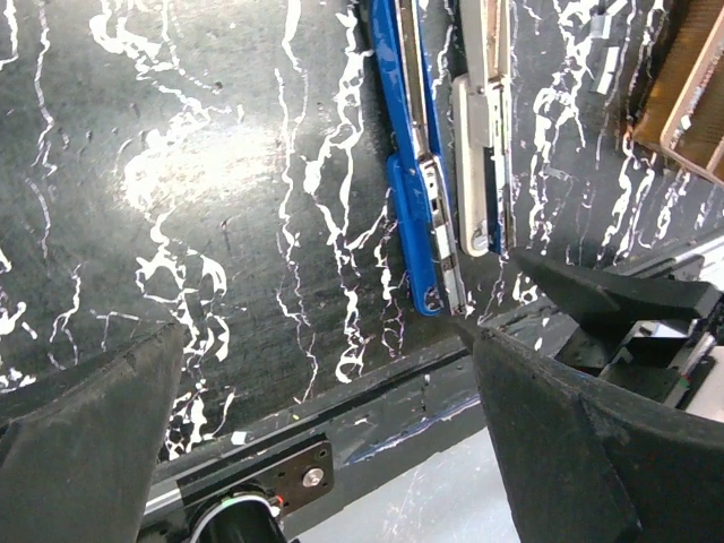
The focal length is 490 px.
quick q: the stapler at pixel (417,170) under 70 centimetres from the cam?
Yep

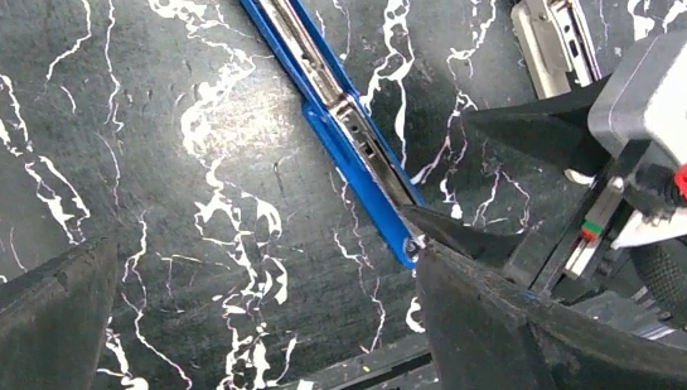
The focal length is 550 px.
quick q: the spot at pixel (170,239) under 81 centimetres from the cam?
Yep

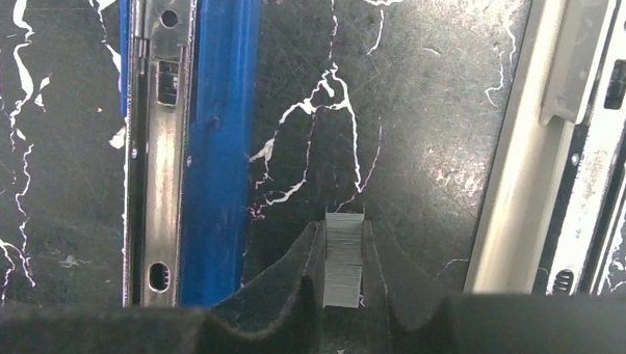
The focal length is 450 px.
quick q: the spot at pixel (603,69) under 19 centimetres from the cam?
Yep

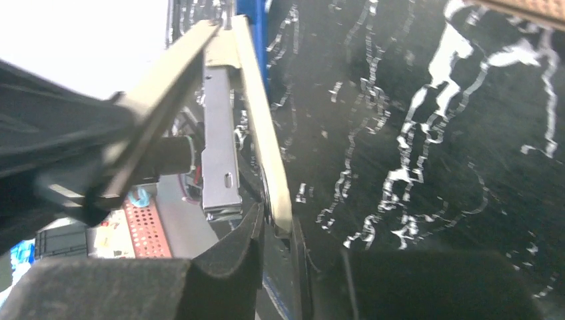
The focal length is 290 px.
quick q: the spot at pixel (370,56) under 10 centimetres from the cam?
Nope

